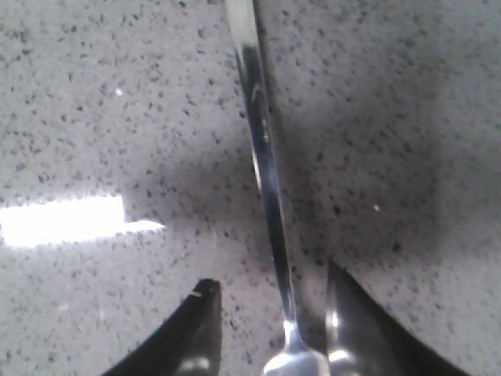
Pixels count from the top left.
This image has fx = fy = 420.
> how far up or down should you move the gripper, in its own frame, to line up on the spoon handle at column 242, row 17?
Up 7.7 cm
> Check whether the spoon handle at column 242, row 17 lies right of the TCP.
No
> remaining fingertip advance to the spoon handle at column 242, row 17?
4.9 cm
